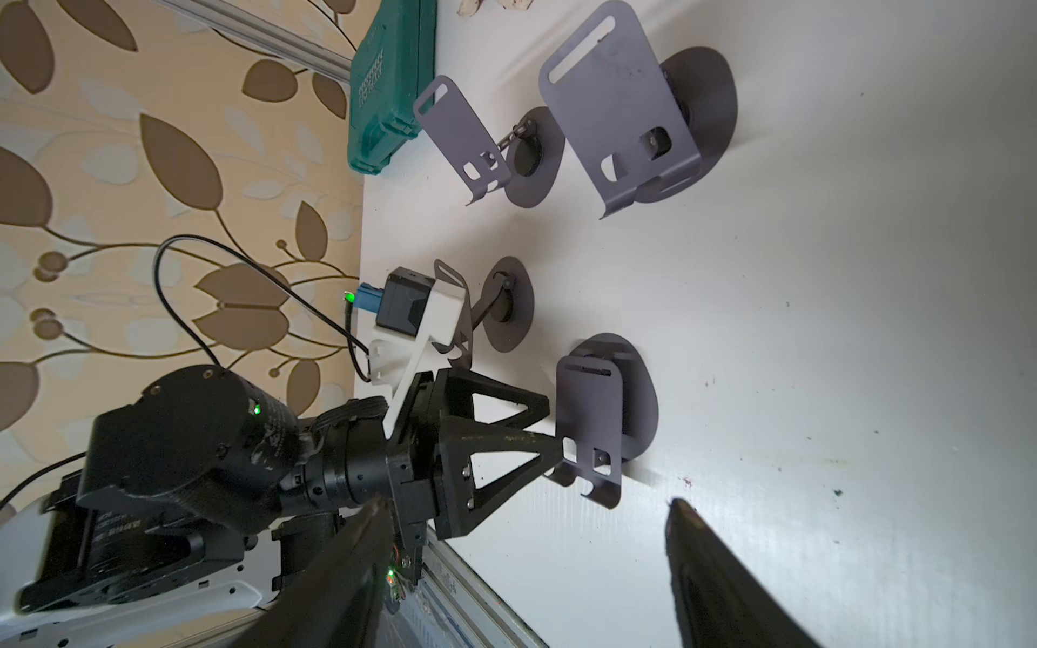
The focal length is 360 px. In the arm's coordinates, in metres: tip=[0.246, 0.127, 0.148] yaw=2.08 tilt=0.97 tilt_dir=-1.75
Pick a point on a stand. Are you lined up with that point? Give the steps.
Stand: pixel (594, 426)
Going straight down, the gripper lands at: (739, 439)
Error right in the image ~ -0.083 m
Error up in the image ~ -0.004 m
Image right, in the arm's axes = (cos(yaw), sin(yaw)) = (cos(2.08), sin(2.08)) = (-0.487, 0.873)
Image up, in the arm's axes = (-sin(yaw), cos(yaw)) = (-0.873, -0.487)
Move = error right * image right + error up * image up = -0.083 * (-0.487, 0.873) + (-0.004) * (-0.873, -0.487) = (0.044, -0.071) m
Target = tip + move = (0.246, 0.127) + (0.044, -0.071) = (0.290, 0.056) m
Length of the move = sqrt(0.044**2 + (-0.071)**2) = 0.084 m
Lined up (within 0.02 m)? 0.084 >= 0.02, so no
